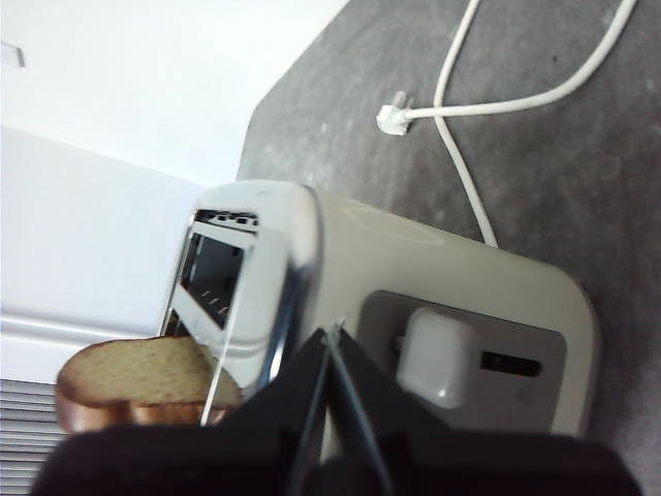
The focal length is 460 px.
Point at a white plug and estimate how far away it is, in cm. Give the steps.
Location: (390, 119)
Endpoints: (387, 132), (406, 94)
Span in pixels = sqrt((406 - 387)^2 + (132 - 94)^2) = 42 px
Physical span: about 4.1 cm
Depth = focal length * physical span / span in pixels = 460 * 4.1 / 42 = 44.9 cm
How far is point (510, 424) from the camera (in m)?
0.20
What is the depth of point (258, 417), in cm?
8.1
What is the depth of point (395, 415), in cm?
8.4
